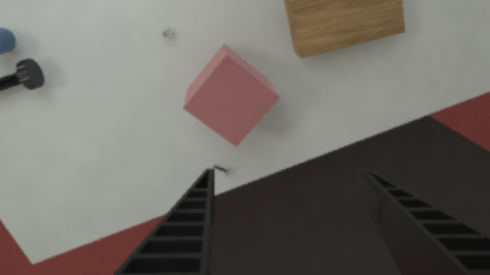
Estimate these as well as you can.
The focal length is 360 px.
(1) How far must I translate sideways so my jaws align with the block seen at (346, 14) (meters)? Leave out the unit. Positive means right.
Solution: 0.080
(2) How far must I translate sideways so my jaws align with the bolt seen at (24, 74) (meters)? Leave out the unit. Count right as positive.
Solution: -0.209
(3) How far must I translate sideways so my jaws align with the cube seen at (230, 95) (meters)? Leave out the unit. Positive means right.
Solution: -0.024
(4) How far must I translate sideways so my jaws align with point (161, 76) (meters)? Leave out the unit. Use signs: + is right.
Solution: -0.091
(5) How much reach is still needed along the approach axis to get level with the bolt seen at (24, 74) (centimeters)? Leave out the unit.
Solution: 16.4
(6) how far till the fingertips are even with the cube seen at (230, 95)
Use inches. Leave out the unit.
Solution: 5.5
